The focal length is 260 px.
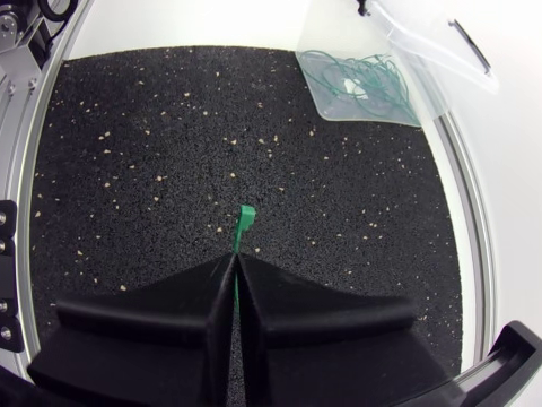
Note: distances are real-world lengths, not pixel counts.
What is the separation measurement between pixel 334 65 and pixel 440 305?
412 mm

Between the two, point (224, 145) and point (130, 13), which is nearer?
point (224, 145)

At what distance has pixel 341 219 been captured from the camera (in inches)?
11.49

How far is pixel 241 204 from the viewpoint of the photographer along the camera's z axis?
0.858 ft

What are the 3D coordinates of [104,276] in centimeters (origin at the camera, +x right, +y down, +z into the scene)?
(-15.6, 7.3, 20.1)

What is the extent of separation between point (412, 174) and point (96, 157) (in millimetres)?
426

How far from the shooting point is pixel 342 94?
34.4 cm

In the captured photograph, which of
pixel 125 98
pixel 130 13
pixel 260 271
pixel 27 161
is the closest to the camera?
pixel 260 271

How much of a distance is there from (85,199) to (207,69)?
0.221m

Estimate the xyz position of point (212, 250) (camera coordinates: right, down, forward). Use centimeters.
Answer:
(-5.6, 4.6, 24.2)

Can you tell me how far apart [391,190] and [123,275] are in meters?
0.339

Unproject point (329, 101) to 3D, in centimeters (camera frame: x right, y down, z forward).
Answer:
(8.4, -14.1, 33.4)

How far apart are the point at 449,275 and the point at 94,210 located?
19.48 inches

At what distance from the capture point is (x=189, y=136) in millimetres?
265

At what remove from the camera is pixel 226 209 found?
255mm

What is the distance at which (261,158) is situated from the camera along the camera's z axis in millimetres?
282

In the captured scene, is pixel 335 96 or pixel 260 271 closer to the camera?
pixel 260 271

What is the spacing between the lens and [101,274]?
7.88 inches

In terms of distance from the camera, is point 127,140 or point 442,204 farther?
point 442,204

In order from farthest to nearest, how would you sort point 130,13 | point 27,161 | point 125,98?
point 130,13 → point 125,98 → point 27,161

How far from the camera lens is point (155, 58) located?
28.0cm

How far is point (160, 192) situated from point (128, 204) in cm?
3.6

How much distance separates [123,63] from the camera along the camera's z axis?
0.265 meters
